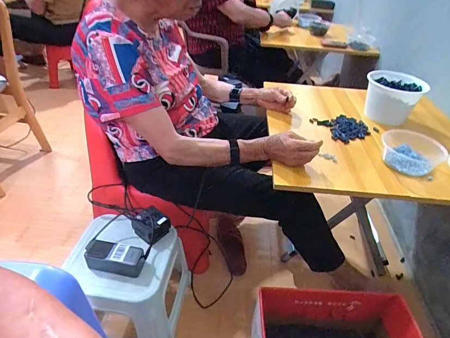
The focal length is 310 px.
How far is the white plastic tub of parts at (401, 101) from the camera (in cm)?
97.8
